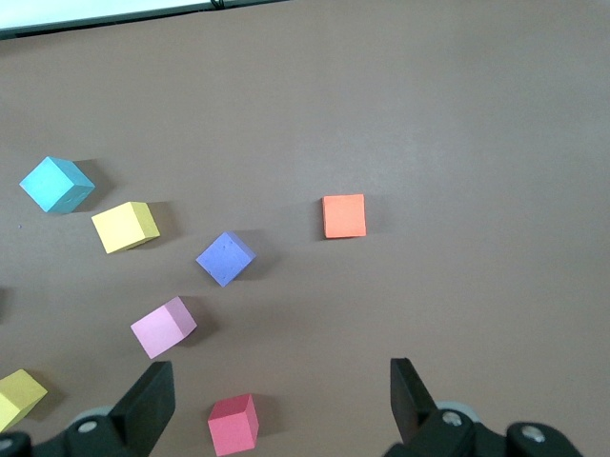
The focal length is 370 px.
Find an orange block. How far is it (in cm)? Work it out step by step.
Pixel: (344, 209)
Endpoints: (343, 196), (345, 237)
Apparent span = √((345 - 343)² + (237 - 196)²) = 41 px
Physical span ≈ 6.2 cm
Depth = focal length · physical span / apparent span = 370 · 6.2 / 41 = 56.0 cm
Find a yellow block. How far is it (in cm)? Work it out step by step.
Pixel: (126, 226)
Endpoints: (117, 206), (134, 246)
Apparent span = √((134 - 117)² + (246 - 206)²) = 43 px
Physical span ≈ 6.4 cm
Depth = focal length · physical span / apparent span = 370 · 6.4 / 43 = 55.1 cm
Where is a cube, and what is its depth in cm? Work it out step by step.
Pixel: (55, 185)
Endpoints: (38, 204), (76, 168)
Apparent span = √((76 - 38)² + (204 - 168)²) = 52 px
Physical span ≈ 7.7 cm
Depth = focal length · physical span / apparent span = 370 · 7.7 / 52 = 54.8 cm
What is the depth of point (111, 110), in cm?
59.7
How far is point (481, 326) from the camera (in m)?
0.609
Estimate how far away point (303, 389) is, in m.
0.615
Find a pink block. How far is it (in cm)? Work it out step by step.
Pixel: (162, 328)
Endpoints: (154, 310), (174, 343)
Apparent span = √((174 - 154)² + (343 - 310)²) = 39 px
Physical span ≈ 5.9 cm
Depth = focal length · physical span / apparent span = 370 · 5.9 / 39 = 56.0 cm
